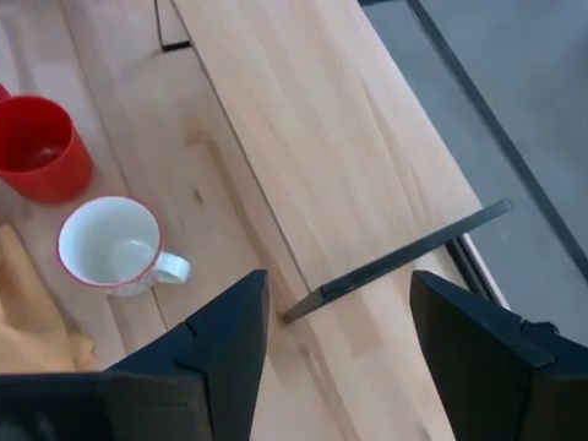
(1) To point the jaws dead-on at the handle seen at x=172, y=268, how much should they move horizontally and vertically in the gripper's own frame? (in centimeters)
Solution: left 14.0 cm, down 11.1 cm
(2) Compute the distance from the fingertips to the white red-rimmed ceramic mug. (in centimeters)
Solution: 39.6 cm
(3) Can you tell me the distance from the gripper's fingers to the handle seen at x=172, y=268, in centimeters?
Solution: 28.8 cm
